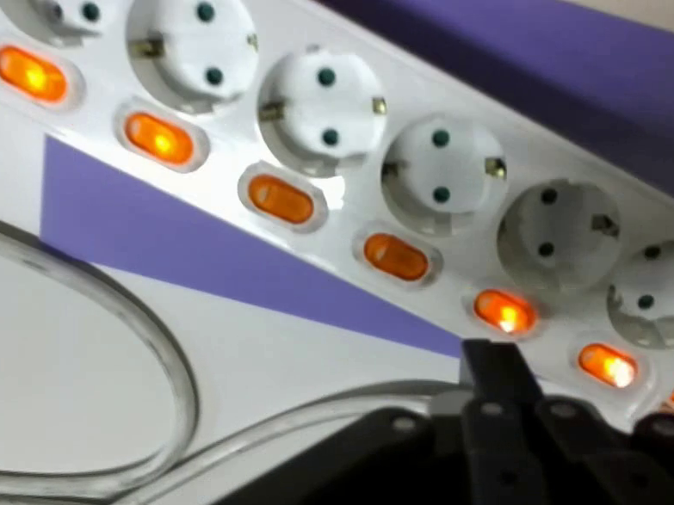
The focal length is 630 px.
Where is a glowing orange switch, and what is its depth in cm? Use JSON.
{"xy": [505, 311], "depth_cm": 21.4}
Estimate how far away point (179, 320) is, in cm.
26.5
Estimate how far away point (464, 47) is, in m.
0.22
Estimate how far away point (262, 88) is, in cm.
19.2
